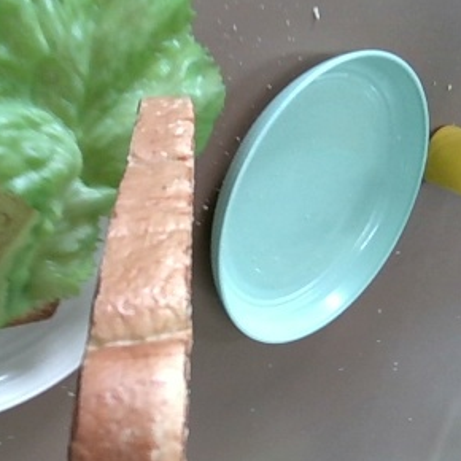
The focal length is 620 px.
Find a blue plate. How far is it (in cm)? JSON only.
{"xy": [326, 170], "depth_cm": 42.5}
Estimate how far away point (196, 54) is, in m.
0.263
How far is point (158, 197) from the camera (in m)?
0.117
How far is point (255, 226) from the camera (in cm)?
40.2
